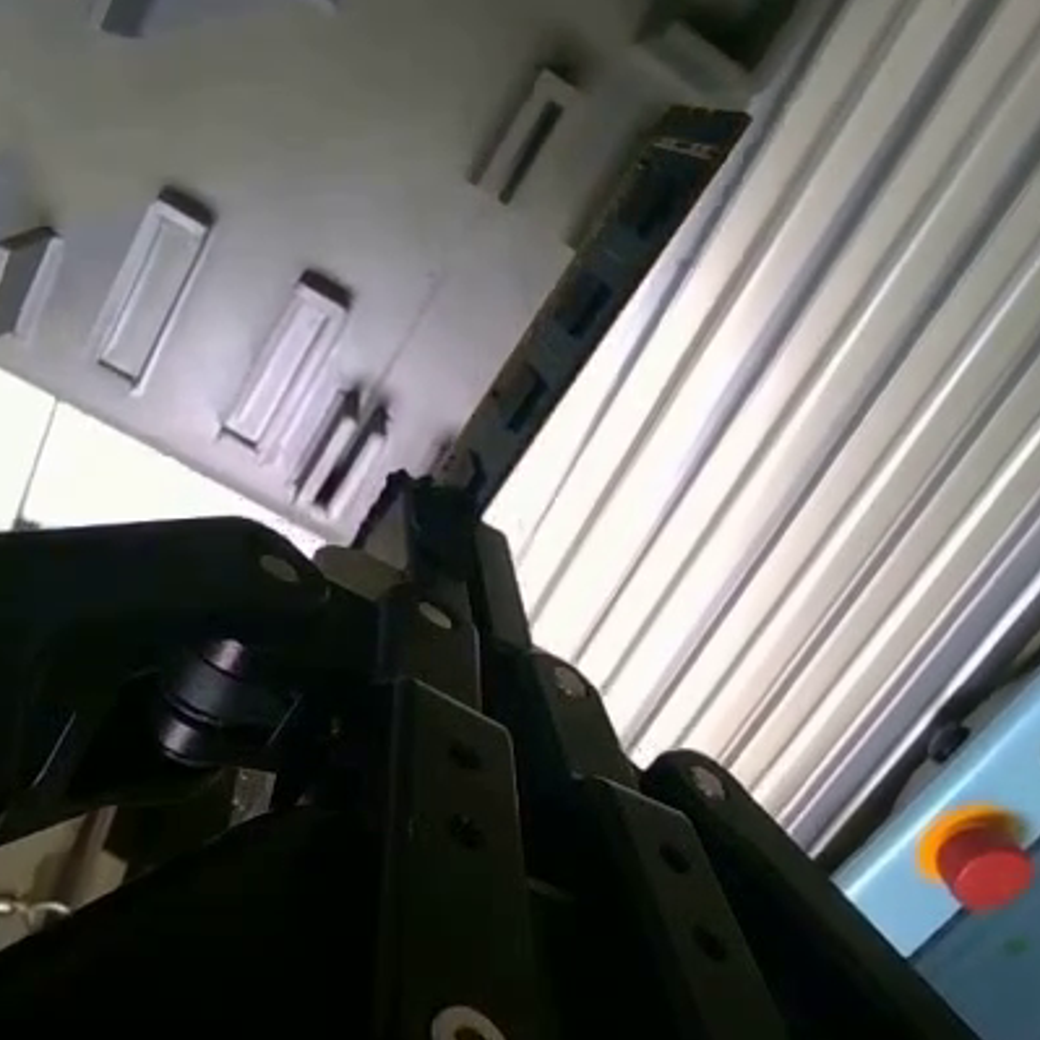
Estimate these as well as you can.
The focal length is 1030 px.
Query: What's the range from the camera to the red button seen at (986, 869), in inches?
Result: The depth is 14.0 inches.
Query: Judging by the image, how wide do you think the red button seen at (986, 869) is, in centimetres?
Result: Close to 2.8 centimetres.
